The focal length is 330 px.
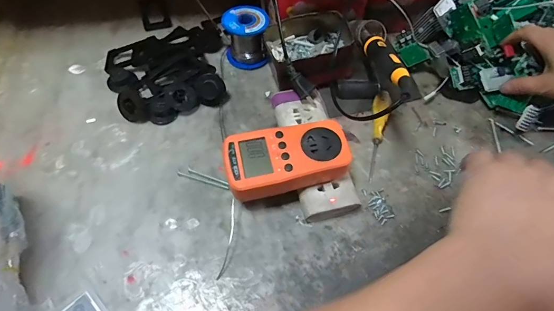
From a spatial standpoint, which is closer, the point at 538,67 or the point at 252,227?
the point at 252,227

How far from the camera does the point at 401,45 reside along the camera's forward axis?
500 millimetres

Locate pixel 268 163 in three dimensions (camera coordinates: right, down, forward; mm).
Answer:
(-8, 8, 330)

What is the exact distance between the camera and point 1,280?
29.2 centimetres

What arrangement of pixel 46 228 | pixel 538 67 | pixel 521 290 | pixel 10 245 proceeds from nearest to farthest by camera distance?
pixel 521 290
pixel 10 245
pixel 46 228
pixel 538 67

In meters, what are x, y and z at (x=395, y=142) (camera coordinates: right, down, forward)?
(0.154, -0.017, 0.420)

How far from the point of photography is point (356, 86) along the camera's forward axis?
45.1 cm

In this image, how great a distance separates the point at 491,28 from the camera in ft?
1.495

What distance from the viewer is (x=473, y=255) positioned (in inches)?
6.61

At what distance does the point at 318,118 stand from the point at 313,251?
15.9cm

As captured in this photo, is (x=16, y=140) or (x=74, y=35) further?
(x=74, y=35)

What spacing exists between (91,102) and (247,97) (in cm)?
20.2

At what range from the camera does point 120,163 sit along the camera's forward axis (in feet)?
1.290

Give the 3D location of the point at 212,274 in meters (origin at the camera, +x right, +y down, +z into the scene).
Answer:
(-0.064, 0.119, 0.329)

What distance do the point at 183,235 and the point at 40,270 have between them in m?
0.135

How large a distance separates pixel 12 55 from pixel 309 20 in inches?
16.56

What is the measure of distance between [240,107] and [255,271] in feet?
0.708

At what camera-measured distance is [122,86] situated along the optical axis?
45.3 centimetres

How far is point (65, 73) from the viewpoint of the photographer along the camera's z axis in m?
0.465

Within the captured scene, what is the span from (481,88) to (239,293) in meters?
0.420

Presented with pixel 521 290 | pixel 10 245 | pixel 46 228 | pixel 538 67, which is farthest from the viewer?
pixel 538 67

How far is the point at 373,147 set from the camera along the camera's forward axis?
0.413 meters

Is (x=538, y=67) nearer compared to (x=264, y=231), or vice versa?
(x=264, y=231)
